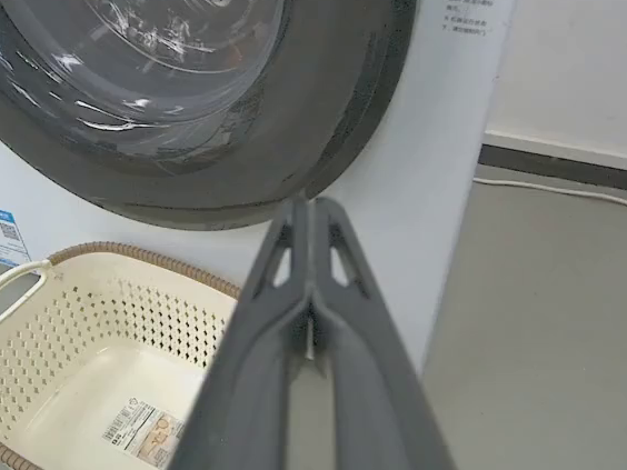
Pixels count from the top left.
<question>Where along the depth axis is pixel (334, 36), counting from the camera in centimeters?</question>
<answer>36.0 cm</answer>
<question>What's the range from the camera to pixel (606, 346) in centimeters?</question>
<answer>73.7 cm</answer>
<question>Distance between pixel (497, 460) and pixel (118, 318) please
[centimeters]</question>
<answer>47.0 cm</answer>
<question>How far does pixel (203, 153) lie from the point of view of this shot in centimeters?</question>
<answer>46.6 cm</answer>
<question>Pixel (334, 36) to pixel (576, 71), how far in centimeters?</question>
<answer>67.4 cm</answer>
